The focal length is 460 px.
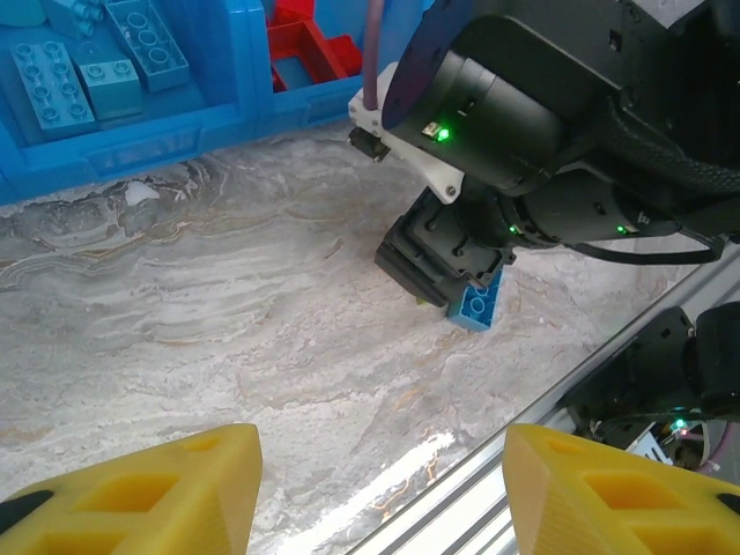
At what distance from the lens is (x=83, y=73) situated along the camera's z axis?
292 mm

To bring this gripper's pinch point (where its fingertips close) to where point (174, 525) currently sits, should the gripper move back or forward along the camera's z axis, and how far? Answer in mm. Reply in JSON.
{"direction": "back", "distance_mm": 35}

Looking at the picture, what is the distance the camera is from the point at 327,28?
1.382 feet

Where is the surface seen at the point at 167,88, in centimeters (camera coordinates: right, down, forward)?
(-16.1, -14.6, 34.7)

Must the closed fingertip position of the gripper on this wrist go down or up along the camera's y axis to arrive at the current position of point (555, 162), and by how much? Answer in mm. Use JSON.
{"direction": "up", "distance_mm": 76}

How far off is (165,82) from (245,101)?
0.084 meters

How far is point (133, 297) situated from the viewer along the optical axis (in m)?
0.304

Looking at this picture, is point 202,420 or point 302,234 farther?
point 302,234

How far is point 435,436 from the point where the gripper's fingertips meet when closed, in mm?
280

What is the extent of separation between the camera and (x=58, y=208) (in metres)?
0.302

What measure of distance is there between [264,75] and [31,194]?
0.528ft

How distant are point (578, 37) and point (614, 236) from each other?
83 millimetres

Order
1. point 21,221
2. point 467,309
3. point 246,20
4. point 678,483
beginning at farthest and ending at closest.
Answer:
point 467,309
point 21,221
point 246,20
point 678,483

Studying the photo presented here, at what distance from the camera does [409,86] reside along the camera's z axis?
159mm

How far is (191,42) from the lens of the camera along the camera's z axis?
33.5cm

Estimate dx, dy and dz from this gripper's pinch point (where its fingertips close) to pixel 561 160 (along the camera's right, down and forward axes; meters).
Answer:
(0.064, -0.076, 0.065)

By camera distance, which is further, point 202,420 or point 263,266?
point 263,266

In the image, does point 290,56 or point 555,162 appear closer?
point 555,162

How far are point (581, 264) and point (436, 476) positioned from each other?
0.263 m

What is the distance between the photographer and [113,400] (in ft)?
0.928

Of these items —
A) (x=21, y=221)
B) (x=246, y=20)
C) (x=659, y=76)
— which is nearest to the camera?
(x=659, y=76)

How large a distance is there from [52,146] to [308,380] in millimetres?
216

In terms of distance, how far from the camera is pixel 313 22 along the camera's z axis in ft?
1.253

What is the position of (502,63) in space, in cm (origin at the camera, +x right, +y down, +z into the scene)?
(3.9, -6.6, 13.7)

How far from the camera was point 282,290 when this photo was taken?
0.342 metres

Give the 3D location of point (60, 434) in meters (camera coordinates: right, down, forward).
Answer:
(-0.188, 0.093, 0.268)
